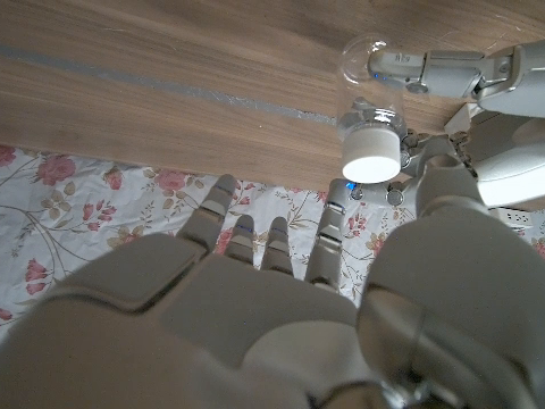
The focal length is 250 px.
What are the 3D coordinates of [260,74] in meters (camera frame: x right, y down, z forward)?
(-0.012, -0.150, 0.326)

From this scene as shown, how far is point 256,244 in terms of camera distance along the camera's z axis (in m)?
0.587

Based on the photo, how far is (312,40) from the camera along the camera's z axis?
0.277 m

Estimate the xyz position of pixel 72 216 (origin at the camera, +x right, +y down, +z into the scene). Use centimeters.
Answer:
(-37.7, 2.3, 53.9)

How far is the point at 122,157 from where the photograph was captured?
21.64 inches

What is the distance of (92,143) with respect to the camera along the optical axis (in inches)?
20.04

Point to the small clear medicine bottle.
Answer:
(372,119)

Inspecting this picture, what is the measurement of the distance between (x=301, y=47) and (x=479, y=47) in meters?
0.197

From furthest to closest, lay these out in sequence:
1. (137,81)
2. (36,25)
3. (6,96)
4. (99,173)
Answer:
(99,173) > (6,96) > (137,81) > (36,25)

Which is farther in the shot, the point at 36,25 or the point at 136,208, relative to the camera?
the point at 136,208

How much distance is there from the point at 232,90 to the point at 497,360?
0.368m

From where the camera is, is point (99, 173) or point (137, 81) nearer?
point (137, 81)

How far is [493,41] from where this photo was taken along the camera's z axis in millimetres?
249

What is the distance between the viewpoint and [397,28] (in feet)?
0.828

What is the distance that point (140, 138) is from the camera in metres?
0.482

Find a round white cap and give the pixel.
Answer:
(372, 153)

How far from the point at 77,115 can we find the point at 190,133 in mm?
159

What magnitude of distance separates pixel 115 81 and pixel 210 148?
164 mm

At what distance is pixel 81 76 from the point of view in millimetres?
361
